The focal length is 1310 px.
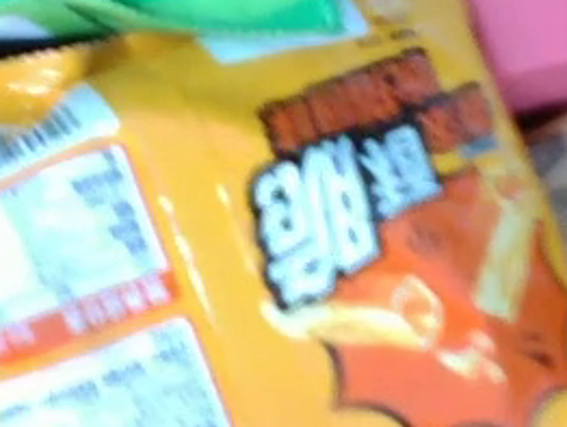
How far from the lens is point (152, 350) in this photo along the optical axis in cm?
25.9

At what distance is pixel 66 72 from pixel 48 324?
0.222ft

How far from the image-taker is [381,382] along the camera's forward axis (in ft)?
0.85

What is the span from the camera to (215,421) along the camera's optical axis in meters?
0.26

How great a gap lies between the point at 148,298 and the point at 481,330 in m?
0.07

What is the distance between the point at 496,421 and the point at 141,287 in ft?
0.25

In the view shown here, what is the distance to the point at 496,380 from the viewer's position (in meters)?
0.26

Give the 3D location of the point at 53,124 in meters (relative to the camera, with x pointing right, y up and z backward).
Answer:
(-0.047, 0.018, -0.271)

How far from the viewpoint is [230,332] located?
261mm

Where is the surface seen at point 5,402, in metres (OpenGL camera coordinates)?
(-0.053, -0.036, -0.251)

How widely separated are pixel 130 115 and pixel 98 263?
1.29 inches

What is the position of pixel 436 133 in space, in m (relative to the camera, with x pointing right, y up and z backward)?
(0.034, 0.018, -0.289)

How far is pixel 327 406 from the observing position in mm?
257

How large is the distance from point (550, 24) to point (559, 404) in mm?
102

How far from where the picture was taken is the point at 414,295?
0.27m

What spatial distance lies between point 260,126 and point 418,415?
0.07m

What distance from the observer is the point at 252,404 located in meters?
0.26

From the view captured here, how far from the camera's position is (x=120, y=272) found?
0.26 metres
